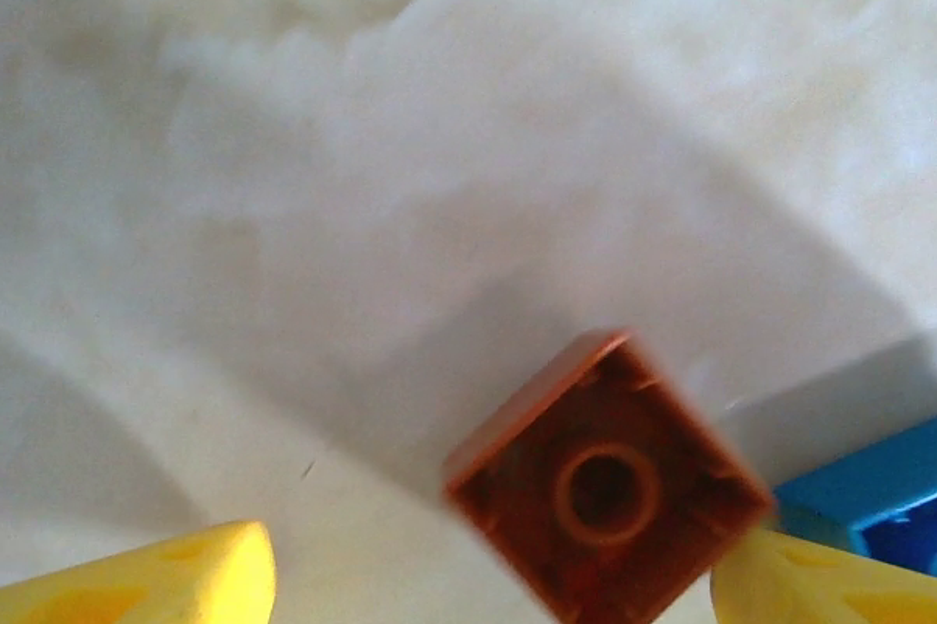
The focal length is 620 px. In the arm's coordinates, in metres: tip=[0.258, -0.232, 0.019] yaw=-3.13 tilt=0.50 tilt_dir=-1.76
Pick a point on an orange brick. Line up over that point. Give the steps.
Orange brick: at (607, 500)
Where the gripper would land: (493, 556)
Offset right in the picture ~ 0.016 m
Offset up in the picture ~ 0.010 m
Picture right, in the arm's axes = (cos(yaw), sin(yaw)) = (cos(-3.13), sin(-3.13)) = (-1.000, -0.012)
Picture up, in the arm's axes = (-sin(yaw), cos(yaw)) = (0.012, -1.000)
Move = offset right * picture right + offset up * picture up = 0.016 * (-1.000, -0.012) + 0.010 * (0.012, -1.000) = (-0.016, -0.010) m
Goal = tip + move = (0.258, -0.232) + (-0.016, -0.010) = (0.242, -0.242) m
Distance to move = sqrt((-0.016)**2 + (-0.010)**2) = 0.019 m
Lined up already (within 0.02 m)? 0.019 < 0.02, so yes
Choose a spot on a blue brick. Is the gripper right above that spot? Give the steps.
Blue brick: at (911, 492)
Where the gripper would land: (493, 556)
Offset right in the picture ~ 0.058 m
Offset up in the picture ~ 0.012 m
Picture right, in the arm's axes = (cos(yaw), sin(yaw)) = (cos(-3.13), sin(-3.13)) = (-1.000, -0.012)
Picture up, in the arm's axes = (-sin(yaw), cos(yaw)) = (0.012, -1.000)
Move = offset right * picture right + offset up * picture up = 0.058 * (-1.000, -0.012) + 0.012 * (0.012, -1.000) = (-0.058, -0.013) m
Goal = tip + move = (0.258, -0.232) + (-0.058, -0.013) = (0.200, -0.245) m
Distance to move = sqrt((-0.058)**2 + (-0.013)**2) = 0.059 m
Lined up (within 0.02 m)? 0.059 >= 0.02, so no
